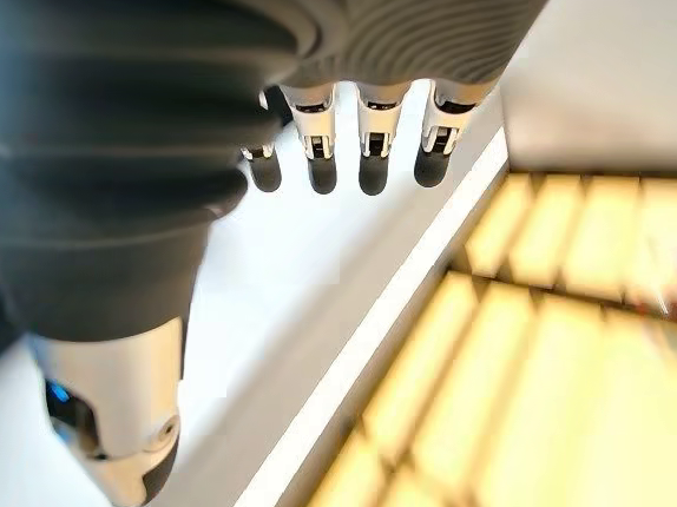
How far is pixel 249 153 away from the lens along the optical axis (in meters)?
0.153

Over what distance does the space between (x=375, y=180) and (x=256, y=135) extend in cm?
13.8

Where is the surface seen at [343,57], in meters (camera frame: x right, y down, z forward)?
(0.001, -0.039, 0.079)

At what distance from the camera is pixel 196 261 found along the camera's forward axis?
0.064 m

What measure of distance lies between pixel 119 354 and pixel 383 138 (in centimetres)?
14.1

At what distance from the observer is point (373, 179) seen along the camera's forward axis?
0.196 metres

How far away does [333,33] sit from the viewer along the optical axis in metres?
0.068

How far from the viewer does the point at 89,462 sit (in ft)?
0.215

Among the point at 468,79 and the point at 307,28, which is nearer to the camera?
the point at 307,28

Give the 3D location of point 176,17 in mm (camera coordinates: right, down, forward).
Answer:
(-20, -29, 48)

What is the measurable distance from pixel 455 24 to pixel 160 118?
58 mm

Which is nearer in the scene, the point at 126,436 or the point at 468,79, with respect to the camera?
the point at 126,436

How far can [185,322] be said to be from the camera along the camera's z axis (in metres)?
0.068

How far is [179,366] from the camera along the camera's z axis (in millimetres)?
70

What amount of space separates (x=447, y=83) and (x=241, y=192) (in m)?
0.066

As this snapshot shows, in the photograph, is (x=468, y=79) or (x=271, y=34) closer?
(x=271, y=34)

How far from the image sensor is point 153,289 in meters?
0.059

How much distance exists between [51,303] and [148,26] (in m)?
0.042

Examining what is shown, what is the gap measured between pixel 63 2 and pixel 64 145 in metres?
0.016

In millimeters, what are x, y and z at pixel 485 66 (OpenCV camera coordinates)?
(32, -41, 89)

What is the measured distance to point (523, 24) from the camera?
80mm
